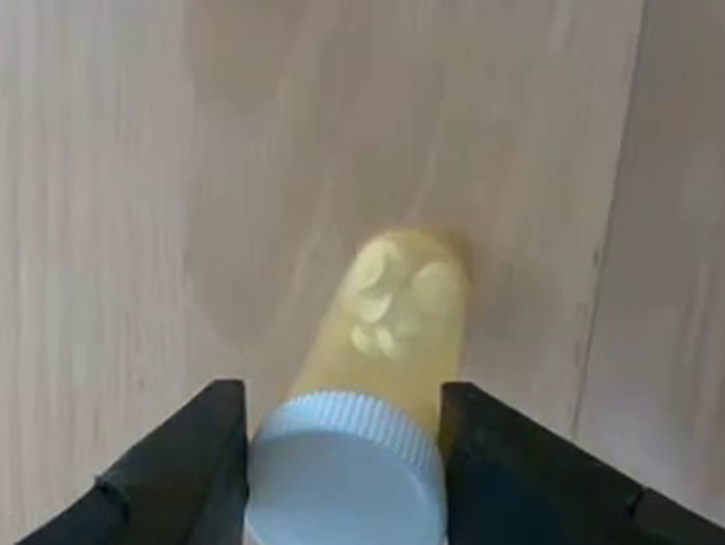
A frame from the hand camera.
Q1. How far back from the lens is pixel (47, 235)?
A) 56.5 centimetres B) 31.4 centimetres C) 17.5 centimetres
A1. C

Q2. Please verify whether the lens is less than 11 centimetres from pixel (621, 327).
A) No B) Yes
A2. A

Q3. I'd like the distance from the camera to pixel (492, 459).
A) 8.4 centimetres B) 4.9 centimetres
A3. A

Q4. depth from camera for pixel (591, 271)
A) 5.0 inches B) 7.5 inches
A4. B

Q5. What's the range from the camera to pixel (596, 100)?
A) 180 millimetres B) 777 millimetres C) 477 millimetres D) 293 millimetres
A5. A

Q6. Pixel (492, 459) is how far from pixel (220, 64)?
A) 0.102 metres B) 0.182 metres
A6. A

